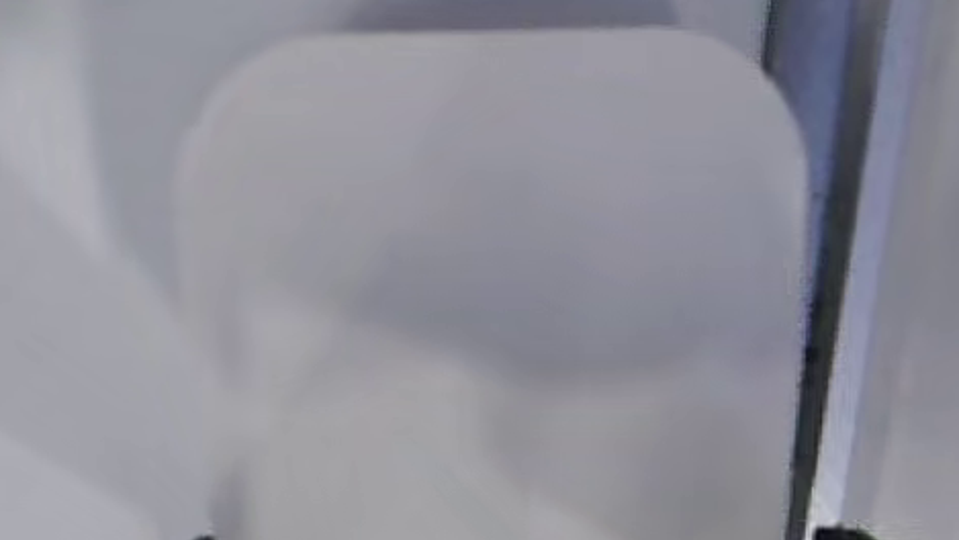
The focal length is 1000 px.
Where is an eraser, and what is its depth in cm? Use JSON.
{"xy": [499, 444], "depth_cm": 11.3}
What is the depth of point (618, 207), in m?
0.108
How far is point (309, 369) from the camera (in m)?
0.107
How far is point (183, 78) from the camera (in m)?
0.130
